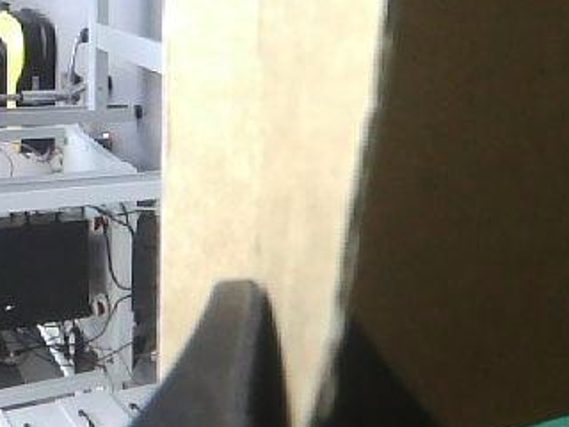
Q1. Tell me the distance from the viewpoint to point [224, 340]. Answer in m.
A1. 0.099m

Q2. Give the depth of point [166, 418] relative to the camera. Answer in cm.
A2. 8.4cm

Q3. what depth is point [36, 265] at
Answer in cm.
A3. 403.0cm

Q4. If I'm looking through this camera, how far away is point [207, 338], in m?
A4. 0.099m

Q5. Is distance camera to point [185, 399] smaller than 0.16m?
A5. yes

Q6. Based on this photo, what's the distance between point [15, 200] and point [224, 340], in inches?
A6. 118.9in

